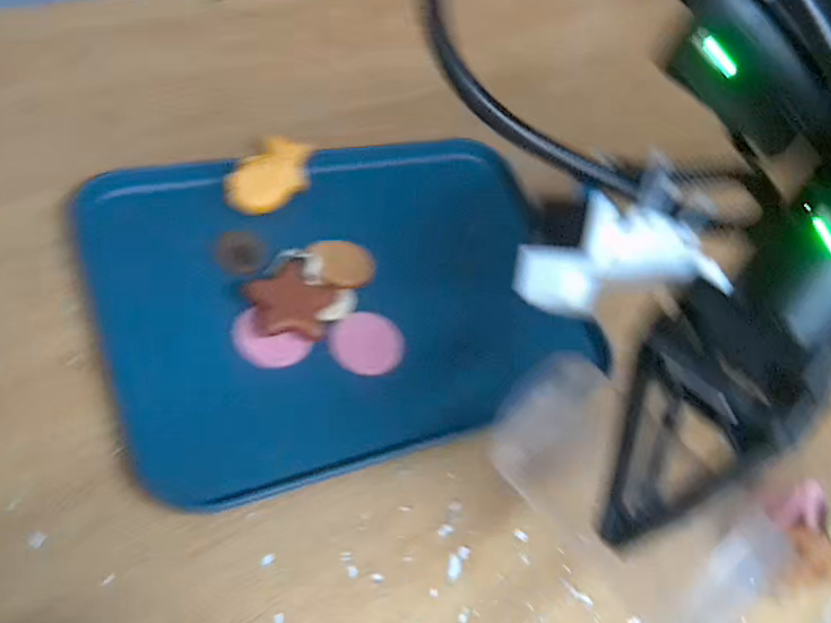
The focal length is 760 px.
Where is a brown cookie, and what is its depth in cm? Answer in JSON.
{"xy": [284, 296], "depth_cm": 45.1}
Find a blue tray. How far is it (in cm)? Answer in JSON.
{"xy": [239, 433], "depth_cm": 41.8}
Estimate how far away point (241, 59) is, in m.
0.568
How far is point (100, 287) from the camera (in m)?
0.435
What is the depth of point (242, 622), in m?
0.372
